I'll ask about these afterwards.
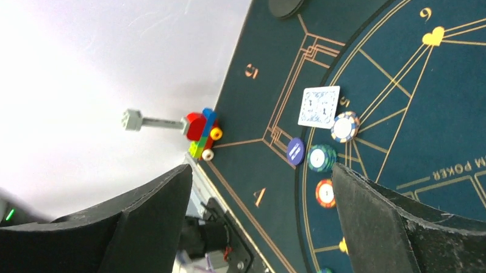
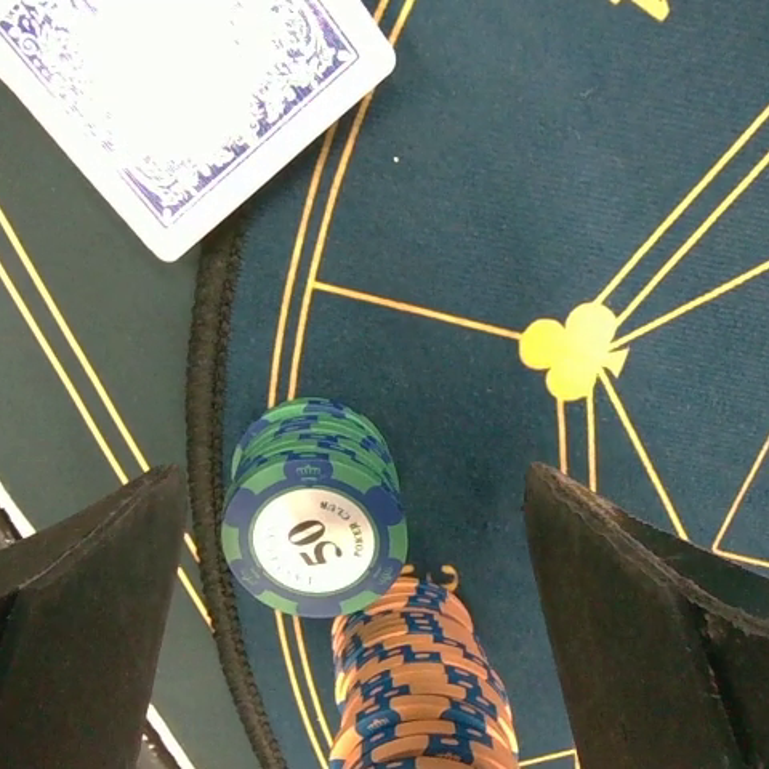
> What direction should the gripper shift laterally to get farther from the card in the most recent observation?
Right
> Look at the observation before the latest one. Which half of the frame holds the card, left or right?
Right
